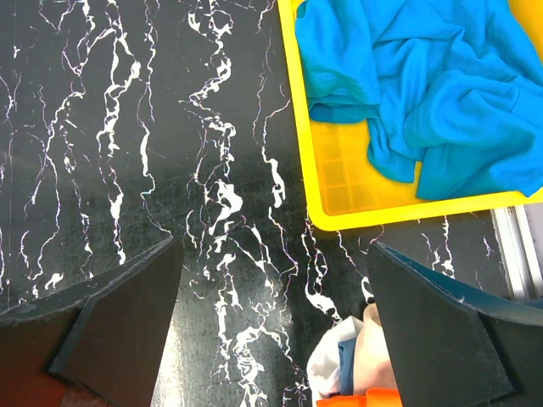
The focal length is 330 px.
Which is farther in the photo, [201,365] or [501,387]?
[201,365]

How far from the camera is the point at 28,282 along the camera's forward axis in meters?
0.356

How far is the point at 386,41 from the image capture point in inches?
13.03

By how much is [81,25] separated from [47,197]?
8.49 inches

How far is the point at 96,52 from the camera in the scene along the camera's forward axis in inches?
15.55

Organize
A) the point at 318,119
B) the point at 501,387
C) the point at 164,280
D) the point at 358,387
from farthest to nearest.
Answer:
the point at 318,119 → the point at 358,387 → the point at 164,280 → the point at 501,387

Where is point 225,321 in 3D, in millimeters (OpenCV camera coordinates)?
(-50, 115, 331)

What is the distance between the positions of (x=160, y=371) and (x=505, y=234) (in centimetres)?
36.5

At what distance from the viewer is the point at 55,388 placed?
0.067 meters

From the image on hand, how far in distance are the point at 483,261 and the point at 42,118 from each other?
505 mm

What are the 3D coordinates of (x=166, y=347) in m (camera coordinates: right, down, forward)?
(-0.109, 0.141, 0.332)

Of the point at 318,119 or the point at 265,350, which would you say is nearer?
the point at 265,350

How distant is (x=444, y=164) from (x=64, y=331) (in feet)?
1.058

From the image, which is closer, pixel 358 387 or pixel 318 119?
pixel 358 387

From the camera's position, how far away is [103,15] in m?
0.402

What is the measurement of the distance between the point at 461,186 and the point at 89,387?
1.050 ft

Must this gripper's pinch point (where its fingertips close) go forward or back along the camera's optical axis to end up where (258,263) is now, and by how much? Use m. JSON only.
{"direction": "forward", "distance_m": 0.188}

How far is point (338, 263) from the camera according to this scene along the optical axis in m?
0.330

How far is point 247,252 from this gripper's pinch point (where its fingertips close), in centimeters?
19.5

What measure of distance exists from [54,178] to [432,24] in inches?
16.93

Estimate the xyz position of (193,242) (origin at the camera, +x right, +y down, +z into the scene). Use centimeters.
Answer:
(-8.5, 3.6, 34.7)

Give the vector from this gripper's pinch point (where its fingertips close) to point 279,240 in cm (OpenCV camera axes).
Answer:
(0.7, 1.4, 19.0)

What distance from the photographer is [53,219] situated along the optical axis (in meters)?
0.366

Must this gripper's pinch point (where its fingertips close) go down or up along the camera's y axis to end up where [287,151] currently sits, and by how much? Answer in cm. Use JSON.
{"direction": "up", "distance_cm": 7.9}

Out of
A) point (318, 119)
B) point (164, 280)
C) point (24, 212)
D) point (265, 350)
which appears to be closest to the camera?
point (164, 280)

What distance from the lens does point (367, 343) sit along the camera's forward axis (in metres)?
0.271

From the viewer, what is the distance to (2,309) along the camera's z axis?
1.163 ft
